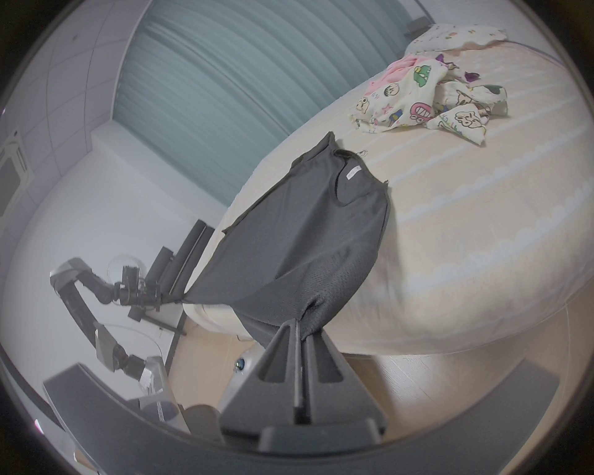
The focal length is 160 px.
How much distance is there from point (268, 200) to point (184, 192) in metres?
2.345

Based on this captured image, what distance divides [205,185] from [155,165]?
861 millimetres

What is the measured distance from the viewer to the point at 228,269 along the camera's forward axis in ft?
1.397

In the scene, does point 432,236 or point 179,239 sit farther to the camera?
point 179,239

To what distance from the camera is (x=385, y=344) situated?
14.4 cm

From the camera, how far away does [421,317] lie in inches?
4.46

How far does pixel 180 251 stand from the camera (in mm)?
1856

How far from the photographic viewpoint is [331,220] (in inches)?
9.21

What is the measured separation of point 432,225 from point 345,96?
3.960 feet

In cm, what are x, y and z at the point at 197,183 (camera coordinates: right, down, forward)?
(-160.7, -86.5, 224.5)

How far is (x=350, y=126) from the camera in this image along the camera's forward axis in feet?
1.428

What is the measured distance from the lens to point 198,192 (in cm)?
226.3

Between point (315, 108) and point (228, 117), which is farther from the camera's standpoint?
point (228, 117)

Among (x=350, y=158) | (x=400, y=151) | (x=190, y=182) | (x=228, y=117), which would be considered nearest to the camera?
(x=400, y=151)

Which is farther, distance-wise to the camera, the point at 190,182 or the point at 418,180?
the point at 190,182

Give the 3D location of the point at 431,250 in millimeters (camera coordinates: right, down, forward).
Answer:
(127, 12, 125)

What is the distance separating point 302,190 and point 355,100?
647 millimetres

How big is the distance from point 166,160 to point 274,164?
229.2 cm

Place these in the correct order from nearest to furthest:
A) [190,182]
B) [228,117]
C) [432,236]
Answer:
[432,236] < [228,117] < [190,182]

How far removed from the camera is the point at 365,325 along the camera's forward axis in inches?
5.87

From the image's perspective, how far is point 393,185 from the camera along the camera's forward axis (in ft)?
0.657

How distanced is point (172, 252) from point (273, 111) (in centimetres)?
209.4

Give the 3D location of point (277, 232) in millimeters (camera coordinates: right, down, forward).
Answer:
(-41, -12, 338)
